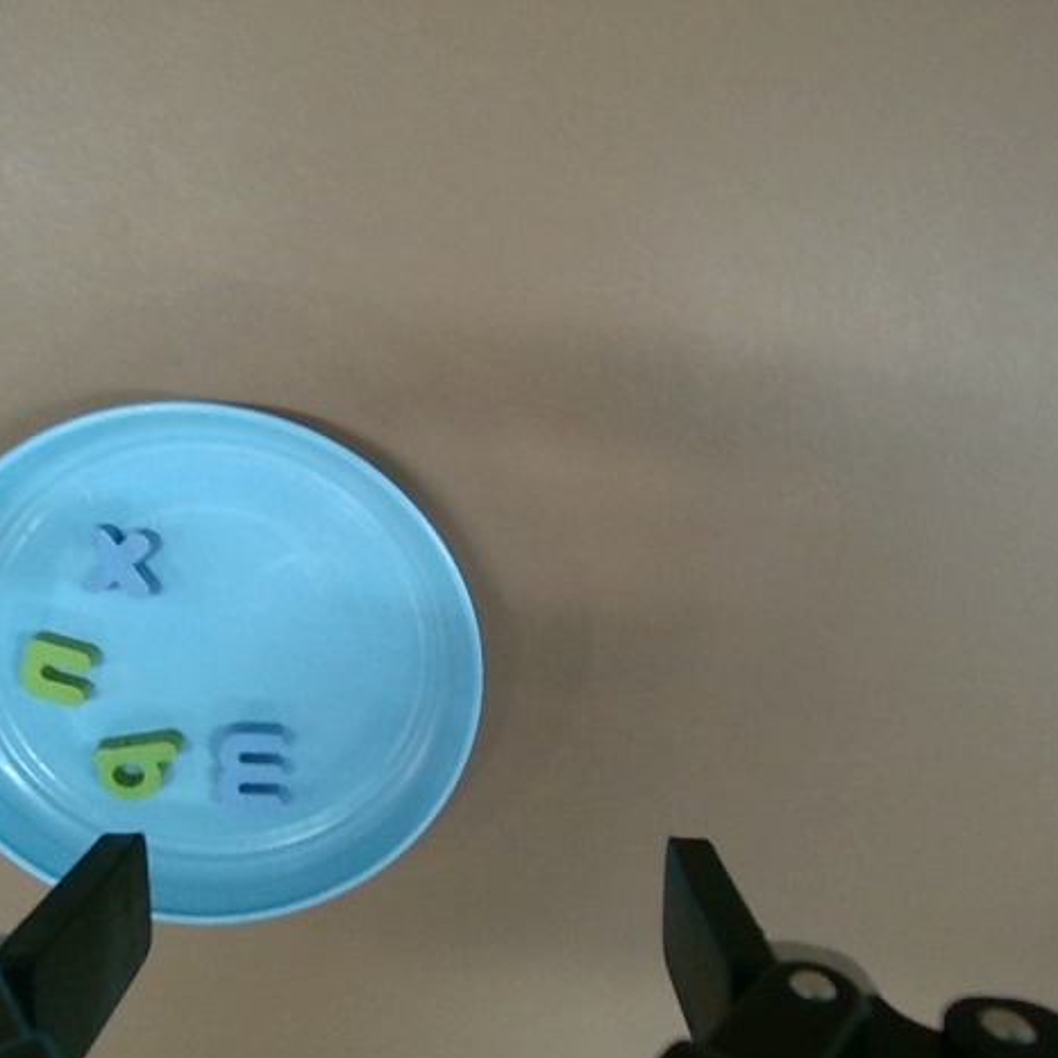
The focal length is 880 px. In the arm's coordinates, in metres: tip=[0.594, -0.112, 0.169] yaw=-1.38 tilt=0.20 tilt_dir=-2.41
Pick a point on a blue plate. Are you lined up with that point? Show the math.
Blue plate: pixel (189, 630)
Going straight down, the gripper lands at: (384, 604)
Error right in the picture: about -0.073 m
Error up in the picture: about -0.007 m
Picture right, in the arm's axes = (cos(yaw), sin(yaw)) = (cos(-1.38), sin(-1.38)) = (0.190, -0.982)
Picture up, in the arm's axes = (-sin(yaw), cos(yaw)) = (0.982, 0.190)
Move = error right * picture right + error up * picture up = -0.073 * (0.190, -0.982) + (-0.007) * (0.982, 0.190) = (-0.021, 0.070) m
Goal = tip + move = (0.594, -0.112) + (-0.021, 0.070) = (0.573, -0.042) m
Distance to move = sqrt((-0.021)^2 + 0.070^2) = 0.073 m
Lined up (within 0.02 m)? 0.073 >= 0.02, so no
